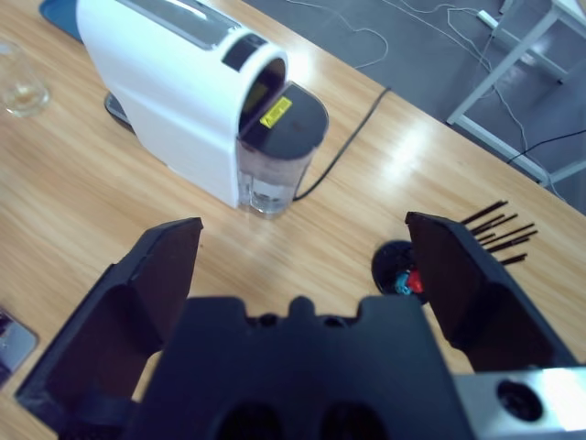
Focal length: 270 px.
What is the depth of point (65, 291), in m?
0.336
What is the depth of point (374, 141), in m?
0.523
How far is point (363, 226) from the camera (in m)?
0.455
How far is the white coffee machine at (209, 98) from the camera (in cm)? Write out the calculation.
Real size ~ 26.2 cm
Opposite edges: (77, 17), (309, 160)
Apparent size = sqrt((309 - 77)**2 + (160 - 17)**2) = 273 px
Distance from the camera = focal length * real size / apparent size = 270 * 26.2 / 273 = 25.9 cm
